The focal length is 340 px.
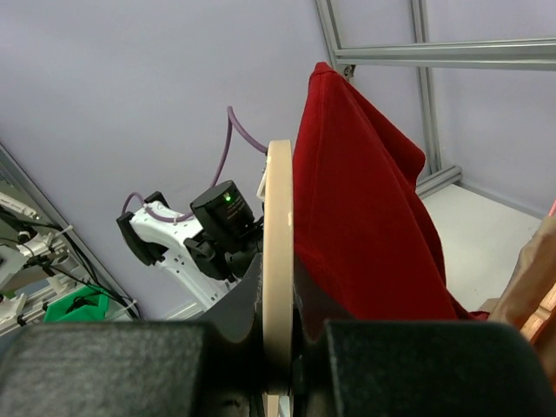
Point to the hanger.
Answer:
[278,252]

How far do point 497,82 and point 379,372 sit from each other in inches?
37.81

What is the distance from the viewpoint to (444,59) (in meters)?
0.503

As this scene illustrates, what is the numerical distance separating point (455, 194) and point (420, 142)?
0.634 feet

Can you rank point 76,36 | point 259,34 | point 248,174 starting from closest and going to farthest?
point 76,36, point 259,34, point 248,174

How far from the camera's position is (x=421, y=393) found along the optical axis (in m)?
0.030

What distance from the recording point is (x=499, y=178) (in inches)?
36.29

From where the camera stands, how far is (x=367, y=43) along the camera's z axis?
2.847ft

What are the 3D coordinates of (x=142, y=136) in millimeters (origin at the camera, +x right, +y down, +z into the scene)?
(-306, -166, 748)

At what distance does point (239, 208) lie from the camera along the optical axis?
0.394m

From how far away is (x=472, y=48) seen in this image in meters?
0.453

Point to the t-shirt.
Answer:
[366, 217]

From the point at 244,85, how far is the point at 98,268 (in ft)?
1.872

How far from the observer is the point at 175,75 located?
716mm

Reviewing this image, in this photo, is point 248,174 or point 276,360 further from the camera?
point 248,174

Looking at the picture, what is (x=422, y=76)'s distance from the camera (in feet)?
3.131

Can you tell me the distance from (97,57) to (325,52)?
1.598 feet

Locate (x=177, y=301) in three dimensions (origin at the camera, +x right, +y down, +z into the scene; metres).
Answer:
(-0.298, 0.254, 0.972)

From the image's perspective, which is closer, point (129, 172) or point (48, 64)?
point (48, 64)
